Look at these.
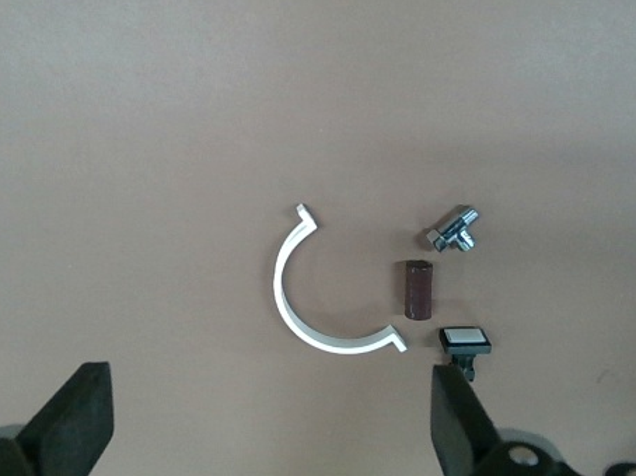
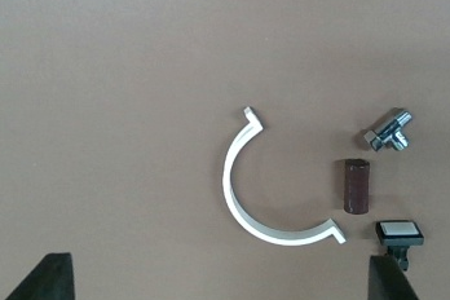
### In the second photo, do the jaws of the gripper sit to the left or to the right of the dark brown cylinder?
left

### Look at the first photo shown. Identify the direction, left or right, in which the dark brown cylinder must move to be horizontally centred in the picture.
left

